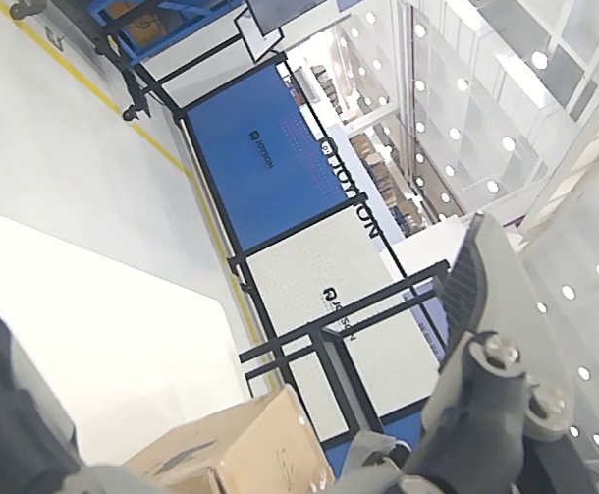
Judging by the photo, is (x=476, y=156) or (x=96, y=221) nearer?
(x=96, y=221)

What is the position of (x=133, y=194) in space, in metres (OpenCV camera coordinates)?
(-0.905, -0.279, 2.474)

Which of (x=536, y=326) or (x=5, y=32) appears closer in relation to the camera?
(x=536, y=326)

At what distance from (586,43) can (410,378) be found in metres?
3.50

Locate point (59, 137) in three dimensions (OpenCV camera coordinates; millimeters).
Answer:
(-1067, -479, 1951)

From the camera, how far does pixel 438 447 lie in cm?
7.5

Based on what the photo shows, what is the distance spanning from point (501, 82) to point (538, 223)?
5.776 ft

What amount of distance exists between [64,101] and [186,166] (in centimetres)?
153.8

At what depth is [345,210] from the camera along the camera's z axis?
3412 mm

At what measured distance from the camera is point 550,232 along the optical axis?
6161mm

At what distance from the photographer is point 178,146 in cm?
365.3

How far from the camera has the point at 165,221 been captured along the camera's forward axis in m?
2.74

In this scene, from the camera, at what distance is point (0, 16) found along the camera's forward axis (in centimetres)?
185.6

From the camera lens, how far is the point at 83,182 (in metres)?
2.00

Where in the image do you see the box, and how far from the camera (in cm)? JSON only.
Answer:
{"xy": [234, 450], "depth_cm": 35.0}

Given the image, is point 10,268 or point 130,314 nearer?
point 10,268

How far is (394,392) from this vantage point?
3.16m

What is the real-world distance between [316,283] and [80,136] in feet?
6.06
